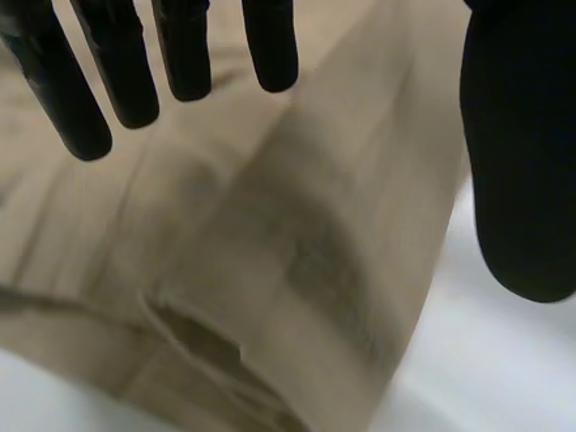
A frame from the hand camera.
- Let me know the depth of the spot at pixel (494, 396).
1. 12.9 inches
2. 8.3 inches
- 2.
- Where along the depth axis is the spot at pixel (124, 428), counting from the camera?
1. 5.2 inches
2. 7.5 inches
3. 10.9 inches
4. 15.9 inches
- 2.
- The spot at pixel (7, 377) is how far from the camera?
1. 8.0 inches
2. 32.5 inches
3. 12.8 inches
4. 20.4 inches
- 1.
